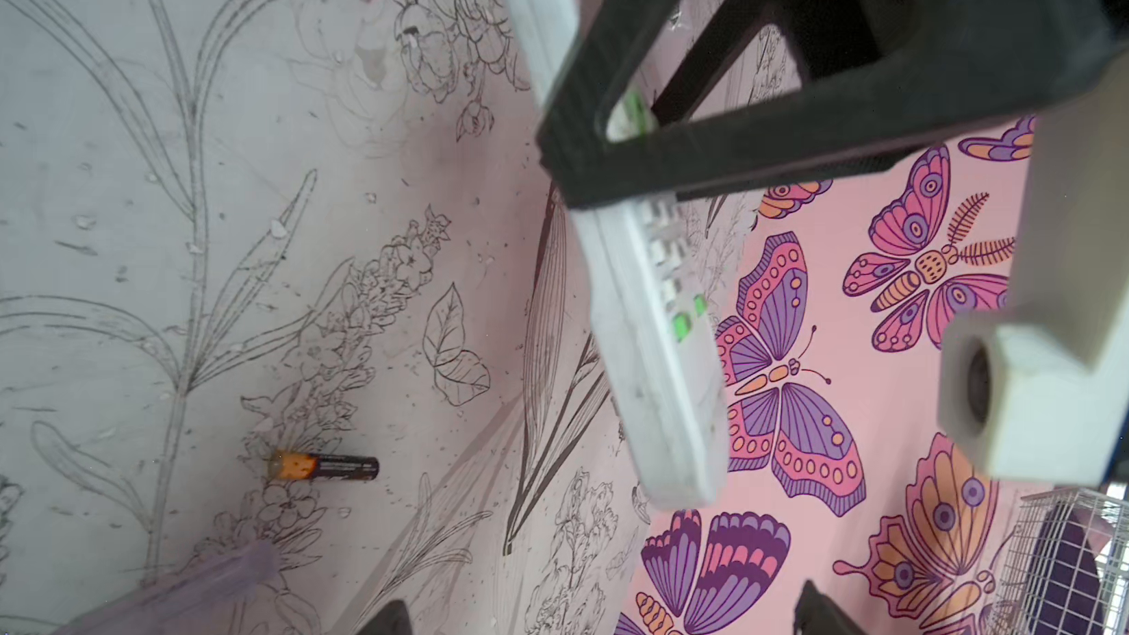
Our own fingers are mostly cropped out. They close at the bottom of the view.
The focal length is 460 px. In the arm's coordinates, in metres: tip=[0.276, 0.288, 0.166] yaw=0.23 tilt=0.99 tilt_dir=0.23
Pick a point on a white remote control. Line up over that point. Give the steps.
White remote control: at (651, 327)
Spot straight below the gripper: (245, 396)
Gap right in the image: about 0.030 m
Gap up in the image: about 0.049 m
Image right, in the arm's axes = (cos(yaw), sin(yaw)) = (cos(0.23), sin(0.23)) = (0.974, 0.228)
Image up, in the arm's axes = (-sin(yaw), cos(yaw)) = (-0.228, 0.974)
Move = gap right * image right + gap up * image up = 0.030 * (0.974, 0.228) + 0.049 * (-0.228, 0.974) = (0.018, 0.055) m
Target = tip + move = (0.276, 0.288) + (0.018, 0.055) = (0.294, 0.343) m
Distance to move = sqrt(0.018^2 + 0.055^2) = 0.058 m
Already lined up (within 0.02 m)? 0.058 >= 0.02, so no
